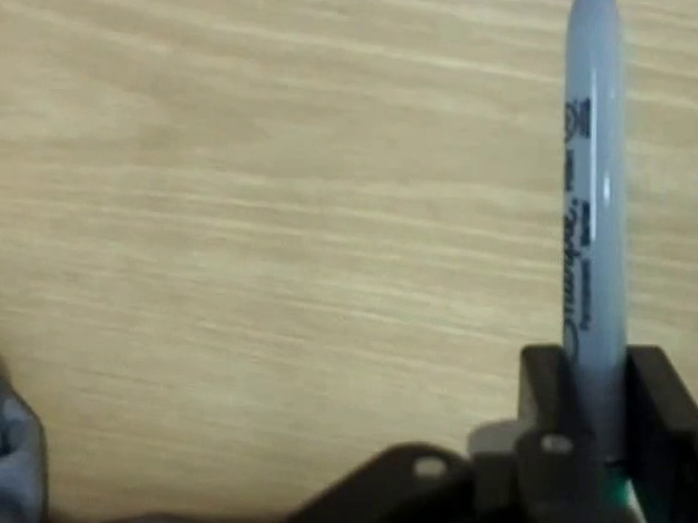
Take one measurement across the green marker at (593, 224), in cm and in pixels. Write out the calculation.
Actual span ≈ 1.1 cm
Endpoints: (564, 224), (625, 224)
Span in the image = 625 − 564 = 61 px
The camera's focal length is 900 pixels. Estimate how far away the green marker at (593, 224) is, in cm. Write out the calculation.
Depth = focal length × actual span ÷ span in the image = 900 × 1.1 ÷ 61 = 16.2 cm
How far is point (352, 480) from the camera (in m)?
0.118
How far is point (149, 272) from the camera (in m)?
0.360
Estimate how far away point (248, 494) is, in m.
0.389
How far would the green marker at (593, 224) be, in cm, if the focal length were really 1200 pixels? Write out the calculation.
Depth = focal length × actual span ÷ span in the image = 1200 × 1.1 ÷ 61 = 21.6 cm
